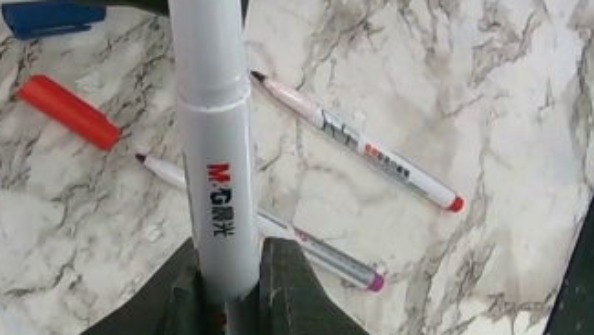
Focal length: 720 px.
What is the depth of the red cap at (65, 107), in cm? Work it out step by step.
Real span ≈ 4.1 cm
Edge pixels: (26, 82), (116, 140)
Apparent span = √((116 - 26)² + (140 - 82)²) = 107 px
Depth = focal length × real span / apparent span = 720 × 4.1 / 107 = 27.6 cm
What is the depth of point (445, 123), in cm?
40.1
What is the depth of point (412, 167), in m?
0.37
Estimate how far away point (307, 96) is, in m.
0.36
